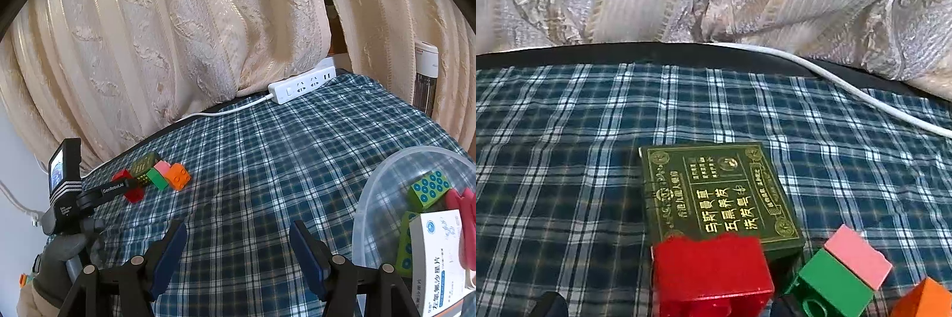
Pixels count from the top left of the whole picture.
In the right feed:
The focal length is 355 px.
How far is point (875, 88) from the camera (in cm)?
29.5
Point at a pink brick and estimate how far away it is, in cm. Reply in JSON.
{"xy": [862, 254], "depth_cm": 13.9}
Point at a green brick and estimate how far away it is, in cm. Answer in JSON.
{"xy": [833, 291], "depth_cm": 12.7}
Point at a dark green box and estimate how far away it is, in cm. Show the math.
Pixel: (718, 194)
Opposite edges: (647, 218), (790, 209)
Span in pixels = √((790 - 647)² + (218 - 209)²) = 143 px
Real span ≈ 6.4 cm
Distance from the camera = focal length · real span / span in pixels = 355 · 6.4 / 143 = 15.9 cm
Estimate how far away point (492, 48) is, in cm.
31.8
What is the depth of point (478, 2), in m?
0.27
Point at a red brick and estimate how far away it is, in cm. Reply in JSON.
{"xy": [707, 300], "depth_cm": 9.1}
